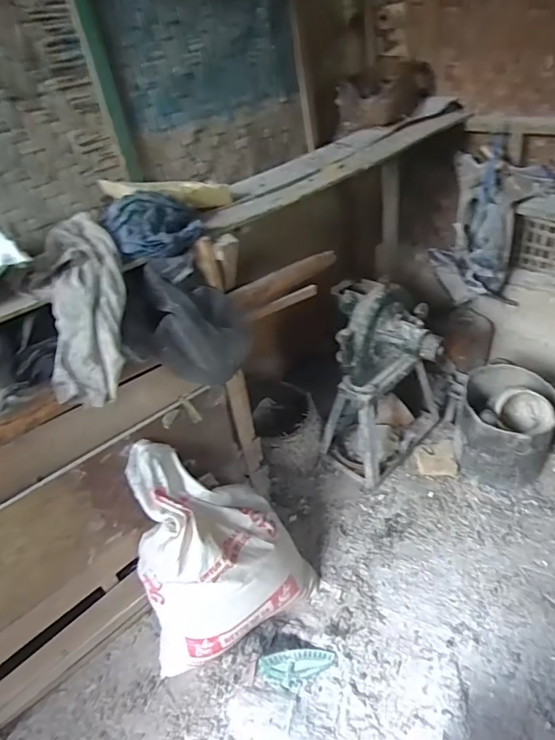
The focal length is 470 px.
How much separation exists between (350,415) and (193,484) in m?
0.920

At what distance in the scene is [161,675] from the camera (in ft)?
4.450

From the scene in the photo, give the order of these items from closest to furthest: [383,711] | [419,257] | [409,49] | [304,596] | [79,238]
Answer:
[79,238] < [383,711] < [304,596] < [409,49] < [419,257]

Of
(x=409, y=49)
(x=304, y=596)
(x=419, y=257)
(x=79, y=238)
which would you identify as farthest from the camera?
(x=419, y=257)

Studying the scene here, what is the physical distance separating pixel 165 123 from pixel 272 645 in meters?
1.575

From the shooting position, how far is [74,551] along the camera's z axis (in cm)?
122.9

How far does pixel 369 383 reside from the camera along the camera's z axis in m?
1.684

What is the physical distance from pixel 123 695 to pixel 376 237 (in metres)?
2.048

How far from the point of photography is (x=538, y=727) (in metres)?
1.173

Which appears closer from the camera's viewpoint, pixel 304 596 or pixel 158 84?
pixel 158 84

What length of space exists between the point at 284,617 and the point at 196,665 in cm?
28.4

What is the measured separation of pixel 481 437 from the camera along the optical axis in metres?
1.651

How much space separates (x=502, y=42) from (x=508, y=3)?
0.109 meters

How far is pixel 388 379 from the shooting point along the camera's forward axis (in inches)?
68.26

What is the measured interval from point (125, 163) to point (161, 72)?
0.885 feet

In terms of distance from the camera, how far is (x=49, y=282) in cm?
106.7

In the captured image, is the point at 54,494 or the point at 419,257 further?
the point at 419,257

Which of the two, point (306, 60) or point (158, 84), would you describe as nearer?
point (158, 84)

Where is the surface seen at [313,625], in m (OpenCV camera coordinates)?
(0.112, 0.774, 1.442)

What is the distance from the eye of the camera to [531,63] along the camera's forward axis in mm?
1572

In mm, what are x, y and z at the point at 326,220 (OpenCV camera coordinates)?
(214, -646, 2021)

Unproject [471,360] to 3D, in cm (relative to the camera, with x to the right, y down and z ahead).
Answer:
(89.1, -4.7, 214.3)

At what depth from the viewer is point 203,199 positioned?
52.32 inches
